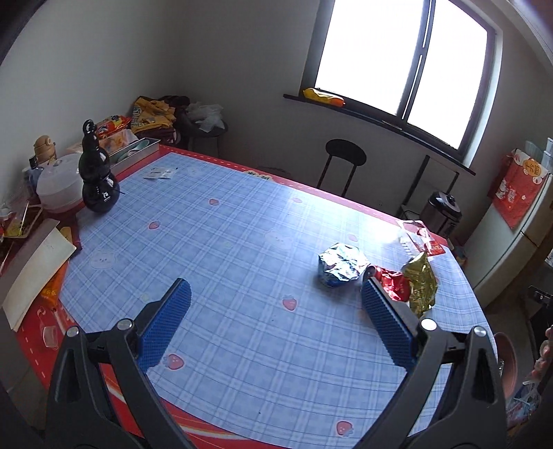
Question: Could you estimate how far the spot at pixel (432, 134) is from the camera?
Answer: Roughly 1.216 m.

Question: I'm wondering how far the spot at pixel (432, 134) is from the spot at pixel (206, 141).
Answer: About 1.681 m.

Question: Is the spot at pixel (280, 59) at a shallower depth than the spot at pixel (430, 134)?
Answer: Yes

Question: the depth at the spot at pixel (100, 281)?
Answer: The depth is 0.277 m.

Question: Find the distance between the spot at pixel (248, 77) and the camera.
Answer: The camera is 1.094 m from the spot at pixel (248, 77).

